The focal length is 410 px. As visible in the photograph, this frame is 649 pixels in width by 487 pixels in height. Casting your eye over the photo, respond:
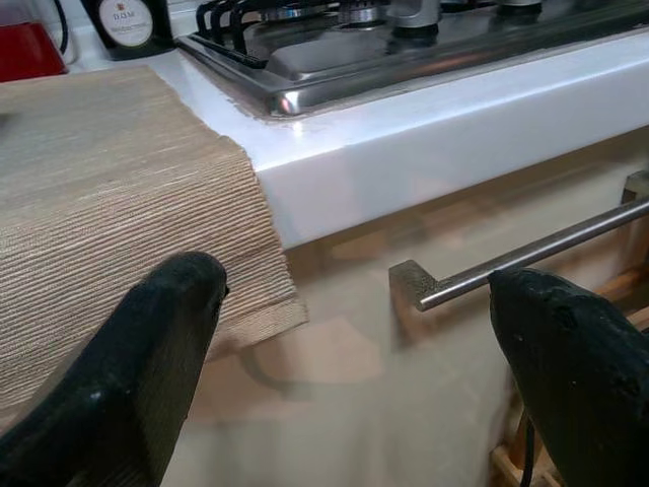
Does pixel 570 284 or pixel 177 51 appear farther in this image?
pixel 177 51

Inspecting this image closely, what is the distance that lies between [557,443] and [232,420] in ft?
0.603

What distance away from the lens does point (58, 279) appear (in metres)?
0.118

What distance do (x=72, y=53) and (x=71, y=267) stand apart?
0.508m

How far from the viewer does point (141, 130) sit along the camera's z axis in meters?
0.191

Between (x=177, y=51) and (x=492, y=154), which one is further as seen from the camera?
(x=177, y=51)

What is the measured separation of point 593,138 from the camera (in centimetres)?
20.6

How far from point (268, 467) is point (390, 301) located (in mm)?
134

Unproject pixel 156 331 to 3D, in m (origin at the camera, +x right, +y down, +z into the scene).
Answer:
(-0.027, 0.015, 0.066)

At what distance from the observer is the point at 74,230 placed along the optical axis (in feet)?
0.389

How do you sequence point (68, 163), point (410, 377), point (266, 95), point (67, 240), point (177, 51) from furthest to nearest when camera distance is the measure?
point (177, 51), point (410, 377), point (266, 95), point (68, 163), point (67, 240)

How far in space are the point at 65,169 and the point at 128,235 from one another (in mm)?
57

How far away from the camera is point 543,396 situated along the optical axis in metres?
0.078

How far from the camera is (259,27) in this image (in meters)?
0.406

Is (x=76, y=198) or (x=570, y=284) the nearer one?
(x=570, y=284)

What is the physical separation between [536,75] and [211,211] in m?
0.170

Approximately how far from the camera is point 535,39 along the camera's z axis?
23.3cm

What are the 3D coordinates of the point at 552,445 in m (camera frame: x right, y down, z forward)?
(0.043, 0.039, 0.076)

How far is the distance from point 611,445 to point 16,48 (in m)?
0.537

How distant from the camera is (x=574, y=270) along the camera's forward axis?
0.920 ft

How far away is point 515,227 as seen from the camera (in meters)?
0.233

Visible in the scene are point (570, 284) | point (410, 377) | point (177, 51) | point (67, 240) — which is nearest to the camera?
point (570, 284)

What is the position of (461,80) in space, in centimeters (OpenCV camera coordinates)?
(7.0, -7.9, 20.8)
